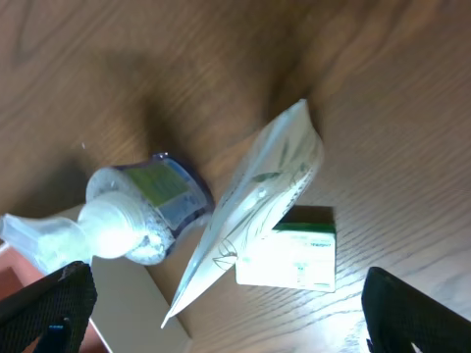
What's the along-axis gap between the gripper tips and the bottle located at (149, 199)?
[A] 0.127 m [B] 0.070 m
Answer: [A] 0.127 m
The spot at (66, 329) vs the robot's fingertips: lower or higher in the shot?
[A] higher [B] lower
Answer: [B] lower
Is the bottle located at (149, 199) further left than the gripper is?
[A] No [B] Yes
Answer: [B] Yes
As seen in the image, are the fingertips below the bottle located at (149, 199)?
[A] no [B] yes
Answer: [B] yes
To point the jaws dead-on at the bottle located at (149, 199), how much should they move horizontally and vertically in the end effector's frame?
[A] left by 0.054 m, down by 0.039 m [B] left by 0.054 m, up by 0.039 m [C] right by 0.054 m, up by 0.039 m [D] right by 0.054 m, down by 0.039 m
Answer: [A] left by 0.054 m, down by 0.039 m
